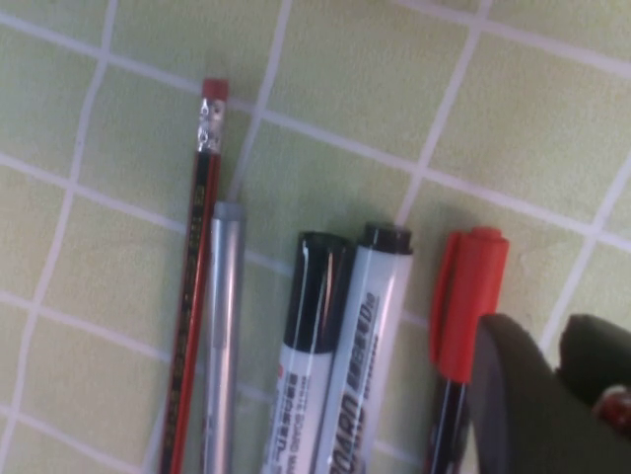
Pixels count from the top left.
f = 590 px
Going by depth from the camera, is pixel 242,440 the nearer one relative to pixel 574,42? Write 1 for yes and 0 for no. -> 0
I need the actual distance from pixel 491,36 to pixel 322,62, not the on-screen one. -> Looks like 4.3 cm.
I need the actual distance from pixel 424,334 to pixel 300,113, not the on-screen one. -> Approximately 7.1 cm.
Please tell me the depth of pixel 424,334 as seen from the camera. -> Pixel 424,334 sits about 16.9 cm away.
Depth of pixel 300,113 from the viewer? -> Looks like 16.4 cm.
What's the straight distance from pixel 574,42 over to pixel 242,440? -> Around 14.5 cm, point to point.
